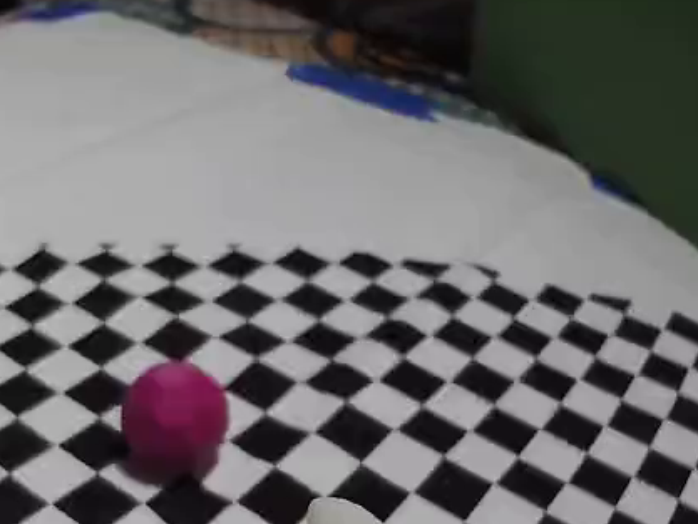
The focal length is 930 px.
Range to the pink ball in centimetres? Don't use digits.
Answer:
twenty-seven centimetres
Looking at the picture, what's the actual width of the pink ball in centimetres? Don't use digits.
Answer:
three centimetres
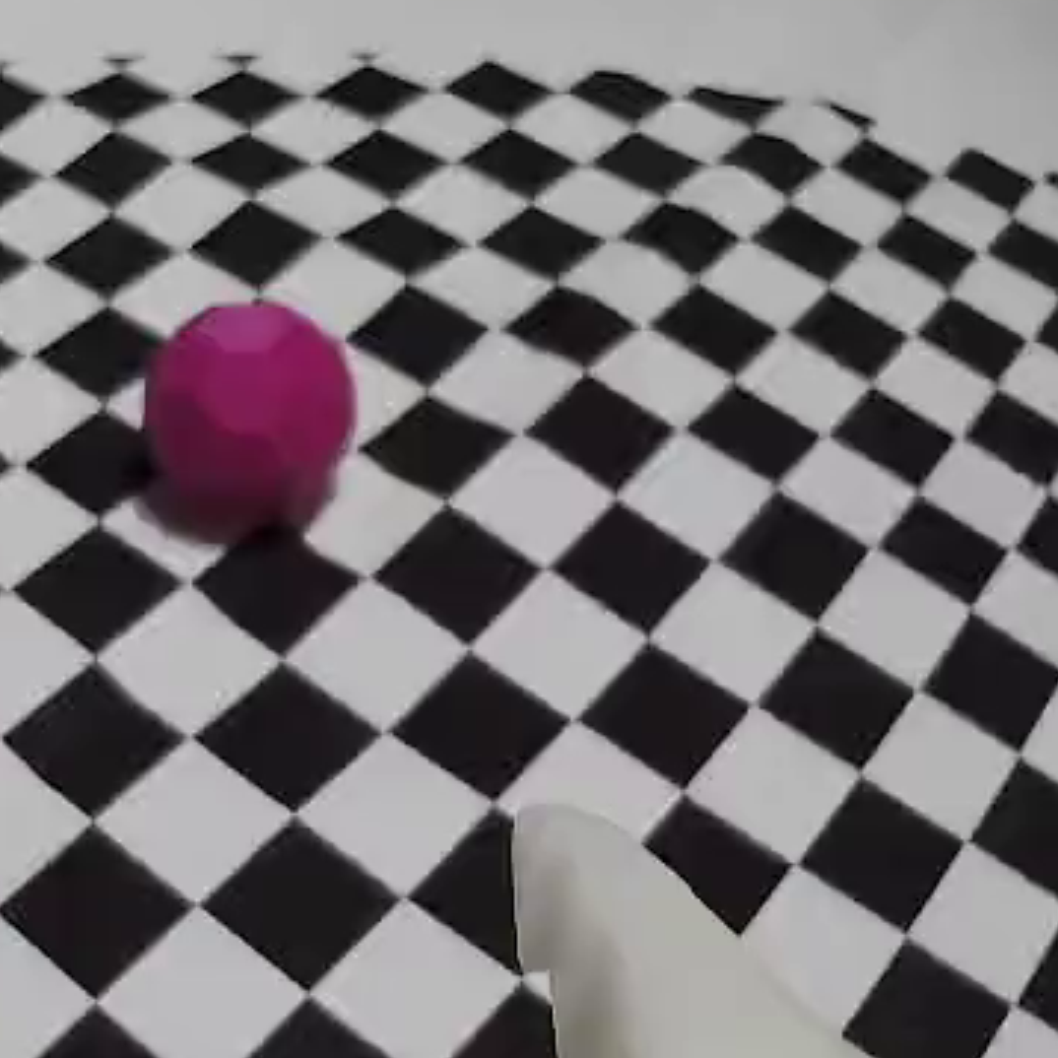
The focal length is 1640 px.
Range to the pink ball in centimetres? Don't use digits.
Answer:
twenty-four centimetres
